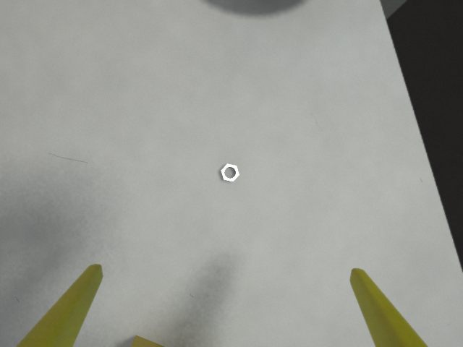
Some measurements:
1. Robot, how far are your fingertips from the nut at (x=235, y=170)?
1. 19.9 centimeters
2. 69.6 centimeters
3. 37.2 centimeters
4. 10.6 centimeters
4. 10.6 centimeters
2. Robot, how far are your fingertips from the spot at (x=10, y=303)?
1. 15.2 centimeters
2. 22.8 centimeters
1. 15.2 centimeters
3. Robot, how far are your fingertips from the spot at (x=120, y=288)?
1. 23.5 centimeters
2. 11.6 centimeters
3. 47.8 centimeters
2. 11.6 centimeters
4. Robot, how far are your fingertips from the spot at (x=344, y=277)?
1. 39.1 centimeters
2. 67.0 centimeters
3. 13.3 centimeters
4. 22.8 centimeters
3. 13.3 centimeters
